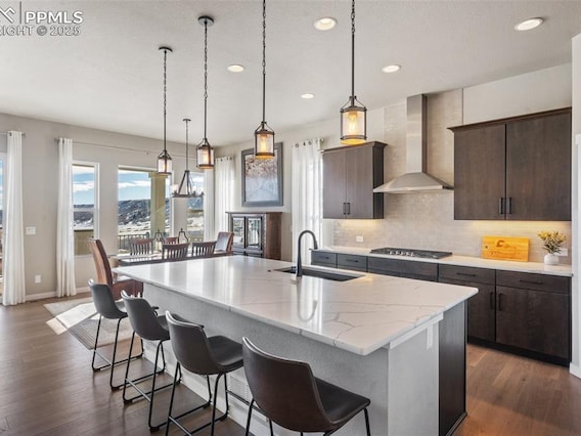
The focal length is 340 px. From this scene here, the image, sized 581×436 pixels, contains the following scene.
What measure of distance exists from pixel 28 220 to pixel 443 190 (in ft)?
20.7

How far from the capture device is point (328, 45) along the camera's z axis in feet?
10.4

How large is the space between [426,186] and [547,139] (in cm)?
122

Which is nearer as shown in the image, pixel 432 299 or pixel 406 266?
pixel 432 299

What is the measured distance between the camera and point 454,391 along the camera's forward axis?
223cm

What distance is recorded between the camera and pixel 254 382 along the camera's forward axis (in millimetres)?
1476

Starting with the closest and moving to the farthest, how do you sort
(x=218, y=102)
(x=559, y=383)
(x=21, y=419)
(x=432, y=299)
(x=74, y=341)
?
(x=432, y=299) < (x=21, y=419) < (x=559, y=383) < (x=74, y=341) < (x=218, y=102)

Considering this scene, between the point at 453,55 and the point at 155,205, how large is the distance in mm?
6028

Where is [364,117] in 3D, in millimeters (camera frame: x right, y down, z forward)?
(465, -634, 2172)

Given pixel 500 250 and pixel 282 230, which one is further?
pixel 282 230

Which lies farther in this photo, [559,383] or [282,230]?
[282,230]

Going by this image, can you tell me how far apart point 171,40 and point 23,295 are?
482 centimetres

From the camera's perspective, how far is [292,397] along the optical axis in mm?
1359

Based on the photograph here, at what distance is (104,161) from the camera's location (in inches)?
249

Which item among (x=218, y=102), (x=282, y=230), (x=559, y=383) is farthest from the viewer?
(x=282, y=230)

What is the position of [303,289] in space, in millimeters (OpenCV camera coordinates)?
(82, 464, 2239)

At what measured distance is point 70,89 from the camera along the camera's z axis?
13.9ft

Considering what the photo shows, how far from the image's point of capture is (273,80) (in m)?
4.01

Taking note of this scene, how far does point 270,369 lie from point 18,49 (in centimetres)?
378

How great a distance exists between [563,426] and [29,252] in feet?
22.7

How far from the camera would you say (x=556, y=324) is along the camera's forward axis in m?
3.23

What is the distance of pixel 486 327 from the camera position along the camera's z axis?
3645 mm

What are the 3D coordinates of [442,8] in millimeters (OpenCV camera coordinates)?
(1148, -1583, 2627)
